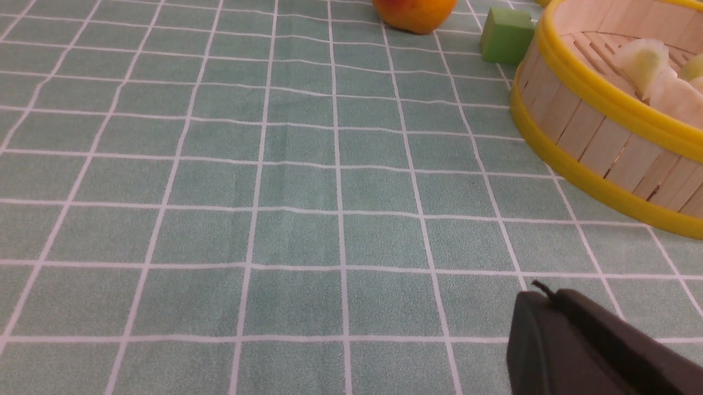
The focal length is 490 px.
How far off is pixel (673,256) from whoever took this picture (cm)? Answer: around 31 cm
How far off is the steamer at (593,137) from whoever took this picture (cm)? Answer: around 30 cm
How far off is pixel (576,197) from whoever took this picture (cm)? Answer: around 33 cm
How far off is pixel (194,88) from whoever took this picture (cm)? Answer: around 36 cm
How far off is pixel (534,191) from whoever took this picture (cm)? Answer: around 33 cm
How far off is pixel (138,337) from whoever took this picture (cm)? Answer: around 22 cm
